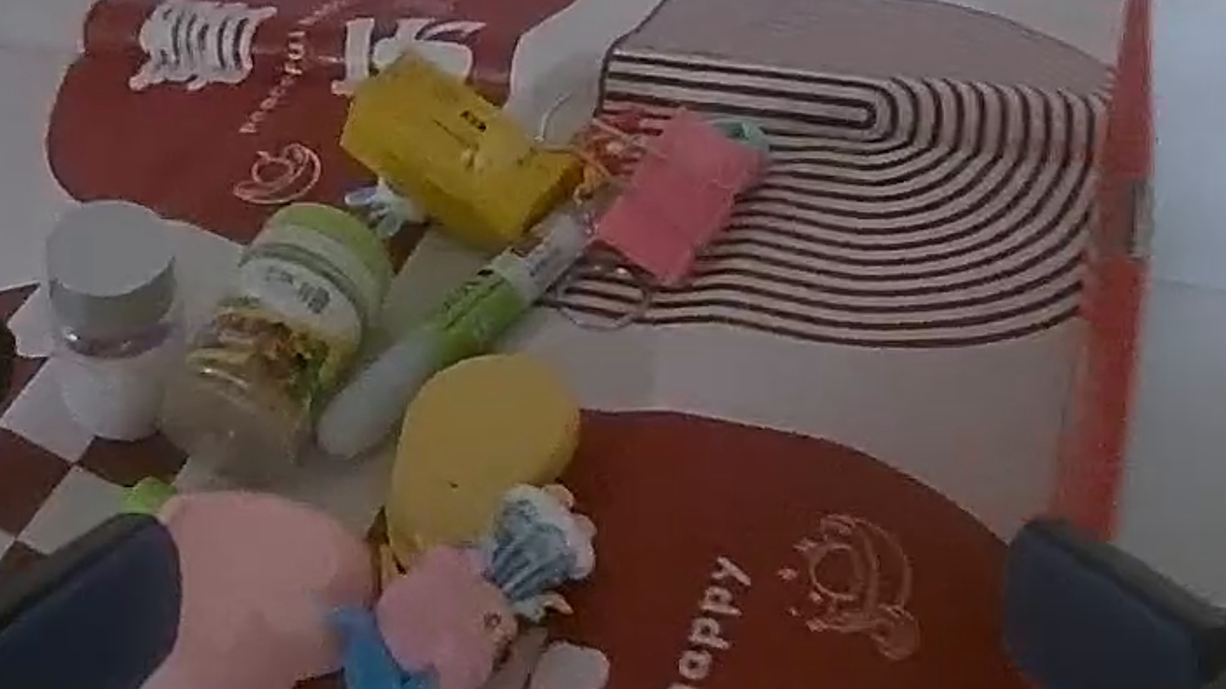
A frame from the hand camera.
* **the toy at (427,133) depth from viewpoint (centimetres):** 42.1
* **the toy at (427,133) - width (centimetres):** 4.2
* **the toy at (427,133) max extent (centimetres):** 7.5
